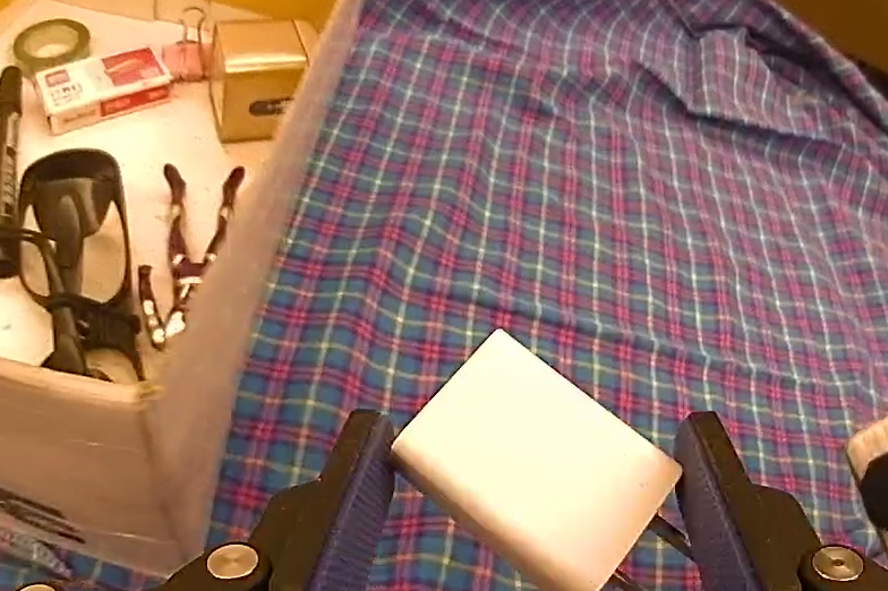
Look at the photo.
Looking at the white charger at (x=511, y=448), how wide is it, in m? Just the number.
0.040
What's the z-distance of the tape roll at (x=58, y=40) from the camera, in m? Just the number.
0.322
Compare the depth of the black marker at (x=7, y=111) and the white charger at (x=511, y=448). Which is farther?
black marker
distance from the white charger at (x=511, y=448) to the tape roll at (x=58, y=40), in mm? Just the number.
373
